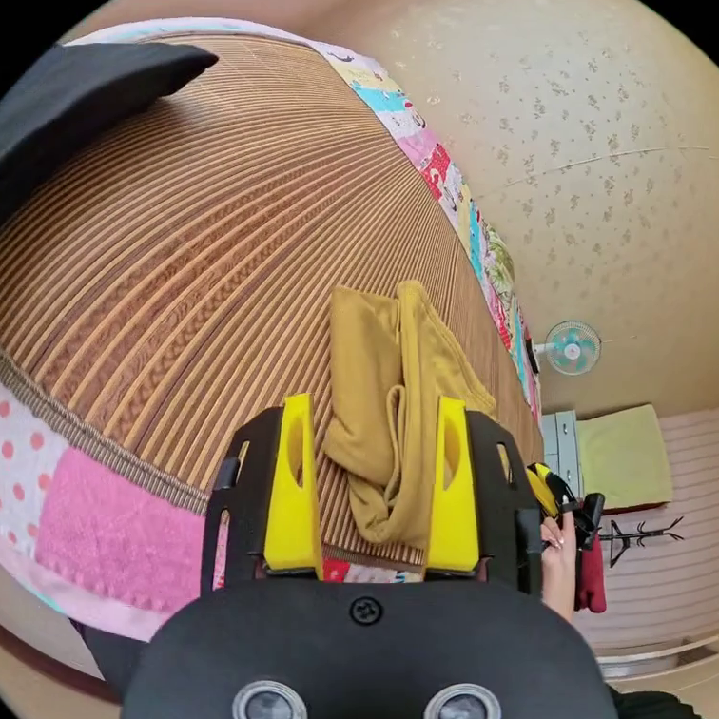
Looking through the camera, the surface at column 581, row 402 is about 2.1 m away.
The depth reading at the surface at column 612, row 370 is 1.7 m.
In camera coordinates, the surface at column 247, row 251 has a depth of 0.2 m.
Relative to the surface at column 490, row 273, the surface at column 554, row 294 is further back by 0.3 m.
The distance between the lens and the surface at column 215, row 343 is 0.2 m.
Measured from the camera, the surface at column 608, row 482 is 1.6 m away.
